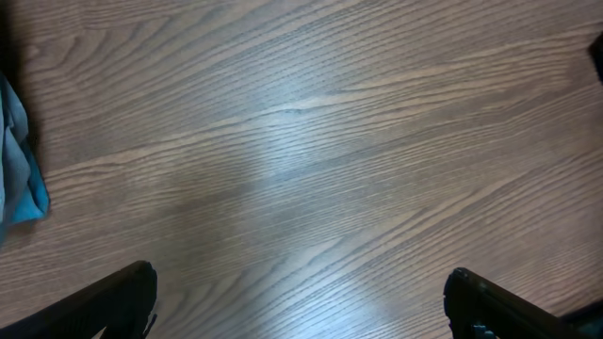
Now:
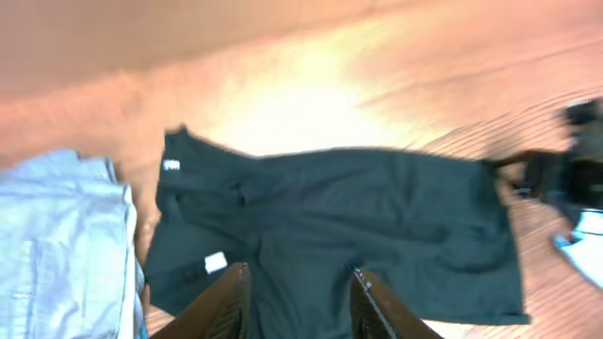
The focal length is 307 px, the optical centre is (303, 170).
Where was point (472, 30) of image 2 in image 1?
out of view
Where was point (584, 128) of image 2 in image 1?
out of view
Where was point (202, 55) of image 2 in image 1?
out of view
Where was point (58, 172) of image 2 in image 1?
out of view
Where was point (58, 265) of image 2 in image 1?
out of view
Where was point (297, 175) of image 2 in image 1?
out of view
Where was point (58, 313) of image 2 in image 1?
out of view
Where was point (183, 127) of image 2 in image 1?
out of view
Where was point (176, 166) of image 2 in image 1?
out of view
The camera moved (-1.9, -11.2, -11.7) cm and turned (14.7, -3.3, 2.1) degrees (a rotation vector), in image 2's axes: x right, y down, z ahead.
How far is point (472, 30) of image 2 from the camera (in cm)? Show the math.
In image 1: out of view, so can't triangulate
Estimated depth ≈ 59.2 cm
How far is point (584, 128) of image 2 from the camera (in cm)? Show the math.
In image 1: out of view, so can't triangulate
Estimated depth ≈ 36.4 cm
